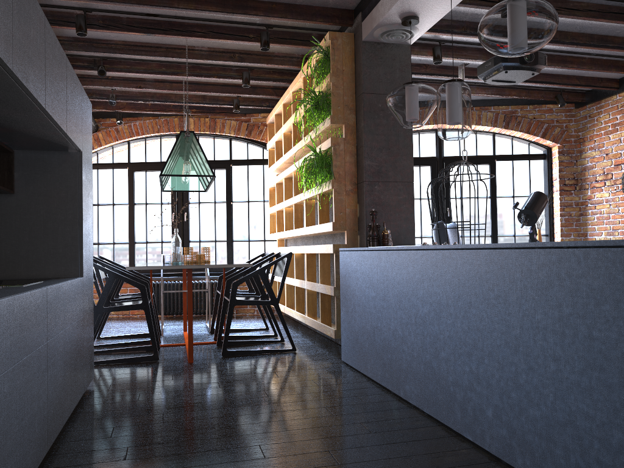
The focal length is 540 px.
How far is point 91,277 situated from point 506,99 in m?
5.61

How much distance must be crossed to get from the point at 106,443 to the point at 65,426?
38 cm

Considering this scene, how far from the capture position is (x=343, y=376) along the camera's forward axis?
11.6 ft

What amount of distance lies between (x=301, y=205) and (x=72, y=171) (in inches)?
108

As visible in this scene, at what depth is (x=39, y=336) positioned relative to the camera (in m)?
2.05

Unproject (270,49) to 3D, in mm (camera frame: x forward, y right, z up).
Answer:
(5093, -388, 1770)

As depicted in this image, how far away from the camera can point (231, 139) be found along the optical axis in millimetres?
7210

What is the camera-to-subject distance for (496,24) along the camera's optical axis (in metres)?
2.48

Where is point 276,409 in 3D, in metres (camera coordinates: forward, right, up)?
(2.83, -0.19, -0.90)

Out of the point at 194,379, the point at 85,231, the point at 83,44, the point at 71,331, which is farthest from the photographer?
the point at 83,44

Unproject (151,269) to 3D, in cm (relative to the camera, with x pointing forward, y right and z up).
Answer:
(388, -115, -23)

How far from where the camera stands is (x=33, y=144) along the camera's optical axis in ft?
9.47

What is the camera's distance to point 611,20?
428 centimetres

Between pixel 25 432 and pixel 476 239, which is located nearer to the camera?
pixel 25 432

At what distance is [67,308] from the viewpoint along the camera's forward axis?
103 inches

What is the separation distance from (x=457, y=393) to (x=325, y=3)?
3115 millimetres

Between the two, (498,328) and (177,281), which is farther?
(177,281)

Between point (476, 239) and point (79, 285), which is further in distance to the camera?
point (476, 239)

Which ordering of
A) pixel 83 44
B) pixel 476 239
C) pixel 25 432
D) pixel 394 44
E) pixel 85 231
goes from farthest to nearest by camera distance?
pixel 476 239 > pixel 83 44 > pixel 394 44 > pixel 85 231 > pixel 25 432

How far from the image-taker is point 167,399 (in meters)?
3.06

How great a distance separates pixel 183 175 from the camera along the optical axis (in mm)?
4491

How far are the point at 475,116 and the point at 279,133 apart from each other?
2630 millimetres

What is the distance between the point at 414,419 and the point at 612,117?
5.32 metres
